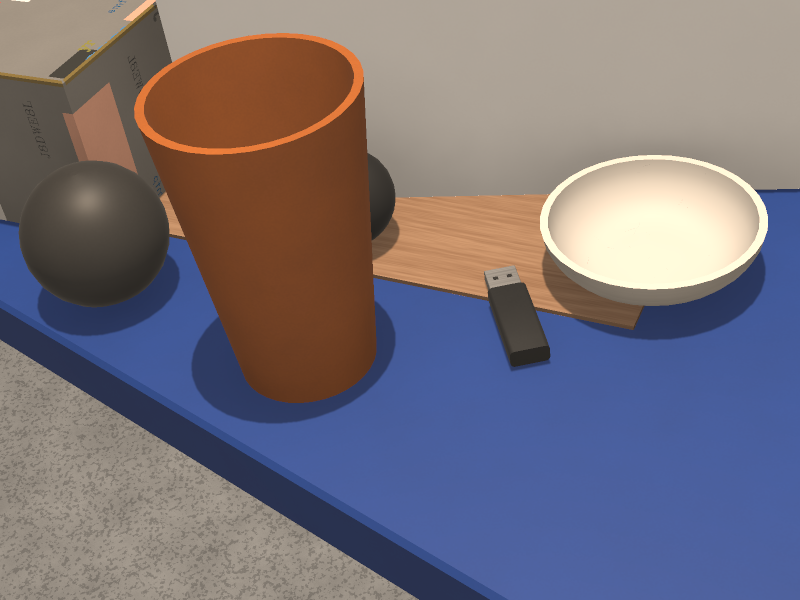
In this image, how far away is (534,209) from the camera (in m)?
0.49

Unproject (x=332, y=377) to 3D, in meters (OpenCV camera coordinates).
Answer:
(-0.023, 0.027, 0.421)

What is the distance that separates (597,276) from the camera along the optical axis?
42.3 centimetres

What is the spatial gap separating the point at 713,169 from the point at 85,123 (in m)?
0.24

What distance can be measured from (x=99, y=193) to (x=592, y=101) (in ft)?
0.62

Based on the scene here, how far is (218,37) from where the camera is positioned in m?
0.47

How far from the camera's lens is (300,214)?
1.208 feet

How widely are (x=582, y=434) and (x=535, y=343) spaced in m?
0.04

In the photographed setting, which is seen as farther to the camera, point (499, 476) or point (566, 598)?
point (499, 476)

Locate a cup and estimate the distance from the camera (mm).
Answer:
(273, 202), 362 mm

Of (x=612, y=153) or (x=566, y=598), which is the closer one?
(x=566, y=598)

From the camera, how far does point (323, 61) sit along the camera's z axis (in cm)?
39.6

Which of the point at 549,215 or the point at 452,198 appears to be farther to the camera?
the point at 452,198

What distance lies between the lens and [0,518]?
4.603ft

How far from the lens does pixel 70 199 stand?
446 millimetres

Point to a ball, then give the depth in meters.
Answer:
(94, 233), 0.444 meters

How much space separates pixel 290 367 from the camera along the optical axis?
1.357 ft

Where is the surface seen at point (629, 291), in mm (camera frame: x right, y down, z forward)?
(79, -3, 418)

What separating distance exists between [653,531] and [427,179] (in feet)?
0.64
